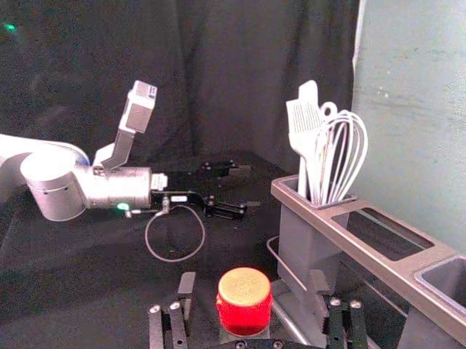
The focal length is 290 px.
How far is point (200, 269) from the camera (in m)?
0.412
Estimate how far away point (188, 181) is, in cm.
41.0
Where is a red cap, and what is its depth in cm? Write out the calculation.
Position in the image: (245, 302)
Edges: (215, 302), (272, 302)
Span in the image = 272 − 215 = 57 px
Physical span ≈ 3.1 cm
Distance from the camera = focal length × physical span / span in the image = 290 × 3.1 / 57 = 15.8 cm
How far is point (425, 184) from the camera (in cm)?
73.2
